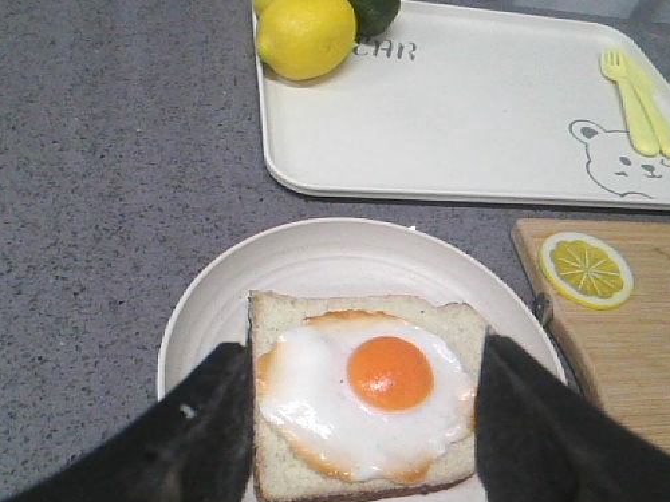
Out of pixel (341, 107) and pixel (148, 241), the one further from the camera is pixel (341, 107).
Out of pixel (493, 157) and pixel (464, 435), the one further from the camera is pixel (493, 157).
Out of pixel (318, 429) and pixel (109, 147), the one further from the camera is pixel (109, 147).
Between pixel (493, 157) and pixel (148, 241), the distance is 26.0 cm.
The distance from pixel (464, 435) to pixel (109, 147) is 28.1 cm.
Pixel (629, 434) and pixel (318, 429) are 22.3 cm apart.
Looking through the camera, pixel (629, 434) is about 8.2 cm away.
